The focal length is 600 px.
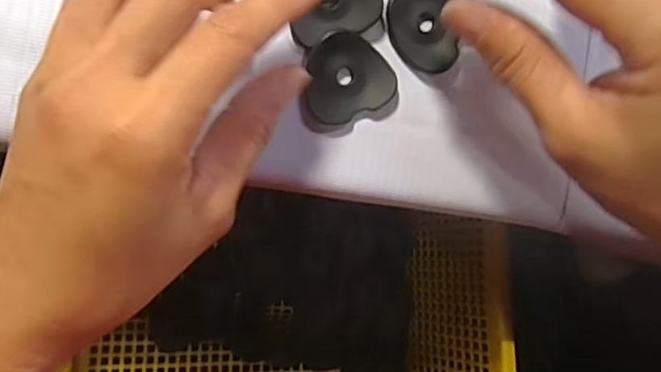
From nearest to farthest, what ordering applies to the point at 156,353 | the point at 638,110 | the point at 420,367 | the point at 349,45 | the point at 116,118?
the point at 116,118 → the point at 638,110 → the point at 349,45 → the point at 156,353 → the point at 420,367

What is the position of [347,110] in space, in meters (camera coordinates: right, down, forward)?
(0.006, -0.029, 0.229)

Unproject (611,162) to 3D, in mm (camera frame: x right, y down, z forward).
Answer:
(81, -7, 183)

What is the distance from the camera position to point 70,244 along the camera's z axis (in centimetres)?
15.7

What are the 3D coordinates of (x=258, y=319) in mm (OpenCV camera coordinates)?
(-55, 98, 457)

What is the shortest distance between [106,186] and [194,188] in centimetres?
3.2

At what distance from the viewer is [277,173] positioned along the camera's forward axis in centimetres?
23.0

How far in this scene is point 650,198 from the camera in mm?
186

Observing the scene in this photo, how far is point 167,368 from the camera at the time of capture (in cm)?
42.8

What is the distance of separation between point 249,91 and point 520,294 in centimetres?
77.2

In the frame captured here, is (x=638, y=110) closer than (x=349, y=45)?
Yes

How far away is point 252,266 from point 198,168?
0.918 ft

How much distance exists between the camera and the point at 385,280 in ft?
1.576

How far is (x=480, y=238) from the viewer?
43.6 cm

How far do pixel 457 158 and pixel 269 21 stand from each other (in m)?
0.111

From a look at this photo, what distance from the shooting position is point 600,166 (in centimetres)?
18.6

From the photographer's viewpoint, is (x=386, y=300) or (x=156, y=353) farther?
(x=386, y=300)

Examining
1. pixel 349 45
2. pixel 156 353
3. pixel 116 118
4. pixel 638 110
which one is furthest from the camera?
pixel 156 353

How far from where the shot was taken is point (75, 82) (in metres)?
0.149

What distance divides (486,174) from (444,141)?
0.92 inches

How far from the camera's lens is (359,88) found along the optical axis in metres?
0.232

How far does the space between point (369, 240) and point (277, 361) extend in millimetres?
113
